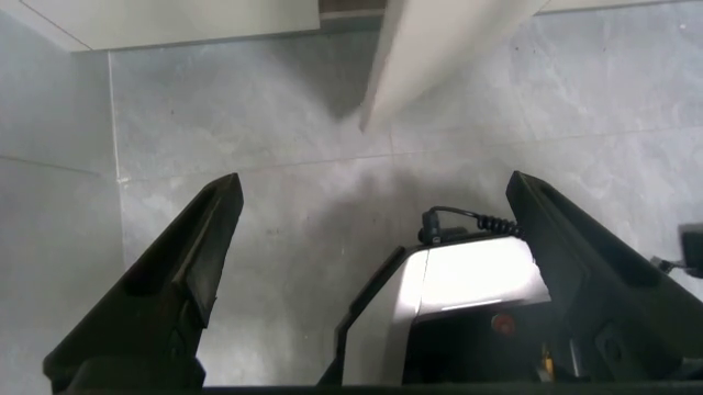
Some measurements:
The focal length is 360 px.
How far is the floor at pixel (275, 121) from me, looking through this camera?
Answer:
It's roughly 70.9 centimeters from the lens.
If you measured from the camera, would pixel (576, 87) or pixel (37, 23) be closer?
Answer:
Pretty sure it's pixel (37, 23).
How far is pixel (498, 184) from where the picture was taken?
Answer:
About 73.4 centimeters.
